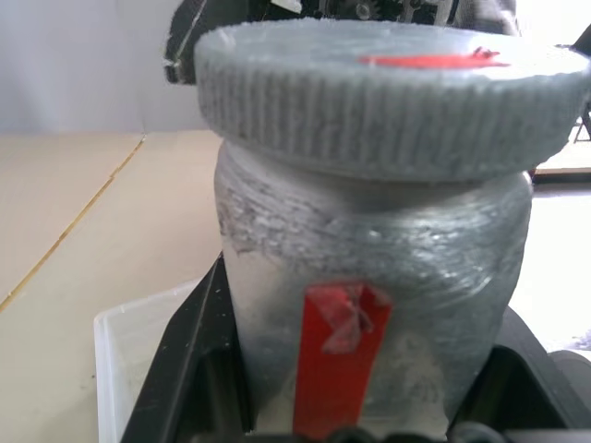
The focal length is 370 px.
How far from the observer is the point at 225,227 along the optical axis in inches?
2.30

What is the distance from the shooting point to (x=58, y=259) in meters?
0.334

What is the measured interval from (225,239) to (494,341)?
4.8 cm

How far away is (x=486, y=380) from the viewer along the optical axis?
0.063 metres

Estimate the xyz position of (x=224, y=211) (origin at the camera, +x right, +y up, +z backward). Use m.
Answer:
(-0.011, 0.002, -0.059)

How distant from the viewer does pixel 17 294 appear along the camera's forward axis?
0.976 ft

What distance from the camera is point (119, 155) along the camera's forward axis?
53.5cm

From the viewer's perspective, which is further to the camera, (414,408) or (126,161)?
(126,161)

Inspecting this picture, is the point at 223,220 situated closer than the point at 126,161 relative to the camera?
Yes

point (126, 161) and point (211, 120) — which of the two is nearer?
point (211, 120)

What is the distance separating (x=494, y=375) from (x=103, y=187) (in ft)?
1.570

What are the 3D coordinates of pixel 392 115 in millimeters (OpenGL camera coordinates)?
(12, 14, -46)

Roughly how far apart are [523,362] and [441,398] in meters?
0.015

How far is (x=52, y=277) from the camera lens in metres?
0.314

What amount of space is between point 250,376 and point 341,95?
0.160 feet

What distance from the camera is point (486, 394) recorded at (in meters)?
0.064

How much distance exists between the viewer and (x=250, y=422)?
68 mm

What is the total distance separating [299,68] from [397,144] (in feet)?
0.052

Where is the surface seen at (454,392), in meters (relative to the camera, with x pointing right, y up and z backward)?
(0.027, -0.029, -0.062)

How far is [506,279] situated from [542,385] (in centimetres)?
1.8

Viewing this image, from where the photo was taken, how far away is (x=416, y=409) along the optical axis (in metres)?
0.060
